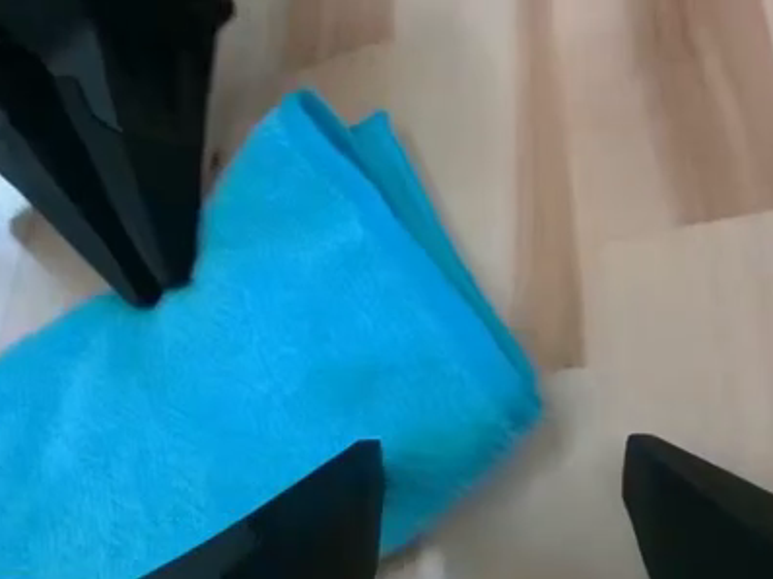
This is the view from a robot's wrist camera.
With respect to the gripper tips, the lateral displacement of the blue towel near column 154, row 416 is 3.0 in left.
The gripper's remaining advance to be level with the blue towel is 1.4 in.
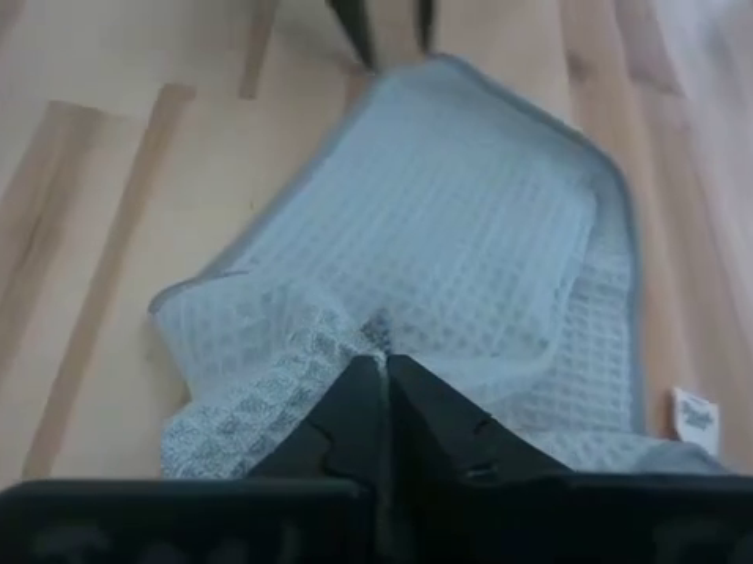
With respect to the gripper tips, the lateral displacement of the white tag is 6.0 in right.
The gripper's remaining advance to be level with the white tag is 3.7 in.
